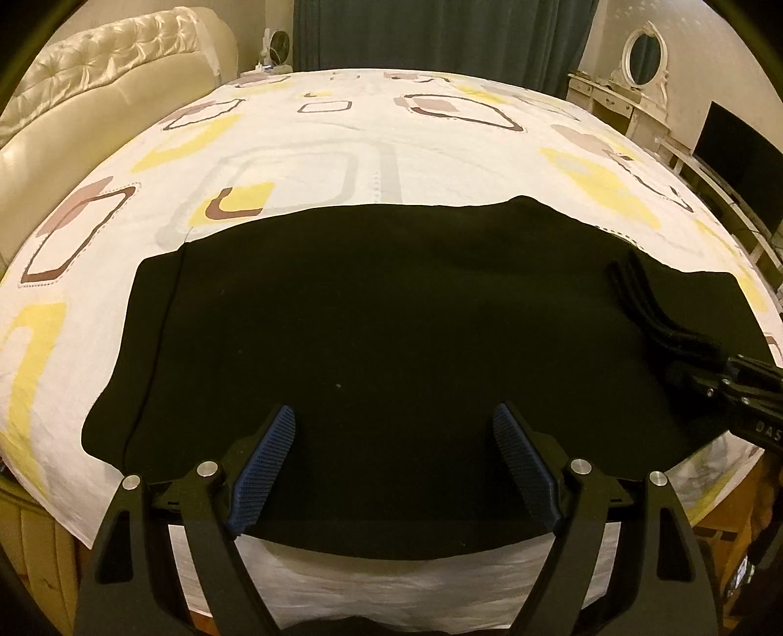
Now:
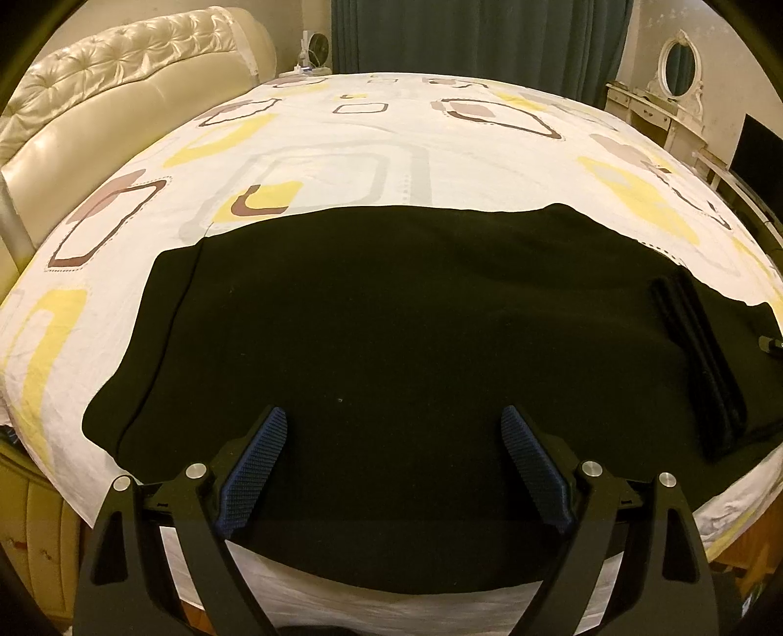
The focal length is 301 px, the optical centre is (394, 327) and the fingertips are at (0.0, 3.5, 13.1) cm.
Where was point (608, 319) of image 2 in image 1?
[574, 302]
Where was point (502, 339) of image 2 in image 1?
[479, 325]
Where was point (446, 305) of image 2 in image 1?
[425, 297]
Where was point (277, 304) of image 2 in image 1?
[268, 304]
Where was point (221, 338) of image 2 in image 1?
[216, 340]
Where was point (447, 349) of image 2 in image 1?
[430, 337]
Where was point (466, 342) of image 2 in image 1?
[447, 330]
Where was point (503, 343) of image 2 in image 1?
[480, 329]
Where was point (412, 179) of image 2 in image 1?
[381, 176]
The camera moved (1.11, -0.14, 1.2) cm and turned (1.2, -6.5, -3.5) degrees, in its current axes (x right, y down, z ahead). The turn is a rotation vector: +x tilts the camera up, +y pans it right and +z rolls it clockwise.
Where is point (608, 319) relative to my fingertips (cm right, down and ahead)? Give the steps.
Same point in image 1: (574, 302)
Lens distortion: too large to triangulate
Depth by eye ~ 15.3 cm
Right of the camera ~ 13.3 cm
Down from the camera ~ -0.5 cm
Offset = (right, down, depth) - fingertips = (13.3, -0.5, 15.3) - (0.0, 3.5, 13.1) = (13.3, -4.0, 2.2) cm
Would the fingertips close on that exact spot? no
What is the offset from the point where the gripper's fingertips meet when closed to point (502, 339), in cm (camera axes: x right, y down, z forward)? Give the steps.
Same point in image 1: (479, 325)
Lens distortion: too large to triangulate
Depth by eye ~ 14.1 cm
Right of the camera ~ 5.3 cm
Down from the camera ~ 0.6 cm
Offset = (right, down, depth) - fingertips = (5.3, 0.6, 14.1) - (0.0, 3.5, 13.1) = (5.3, -2.9, 1.0) cm
Would the fingertips close on that exact spot? no
